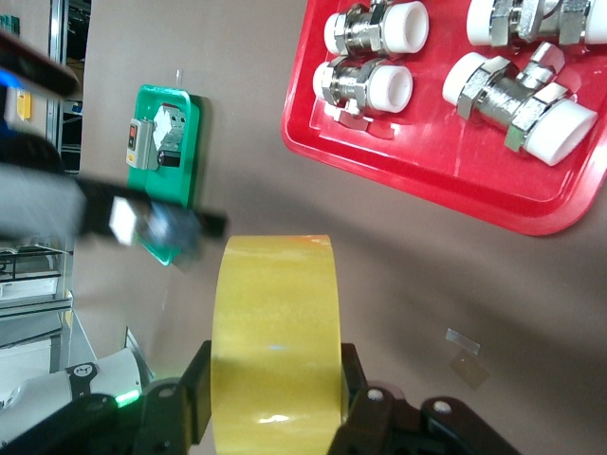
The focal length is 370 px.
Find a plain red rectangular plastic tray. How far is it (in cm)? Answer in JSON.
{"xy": [451, 161], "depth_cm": 33.2}
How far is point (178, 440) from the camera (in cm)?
8.9
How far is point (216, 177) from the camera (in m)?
0.63
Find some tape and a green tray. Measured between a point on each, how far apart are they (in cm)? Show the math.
Tape: pixel (277, 348), depth ≈ 13.3 cm
Green tray: pixel (167, 184), depth ≈ 75.7 cm
Gap across the image ≈ 30.8 cm
Depth gap = 75.7 - 13.3 = 62.4 cm
Total distance = √(gap across the image² + depth gap²) = √(30.8² + 62.4²) = 69.6 cm
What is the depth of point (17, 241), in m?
0.22
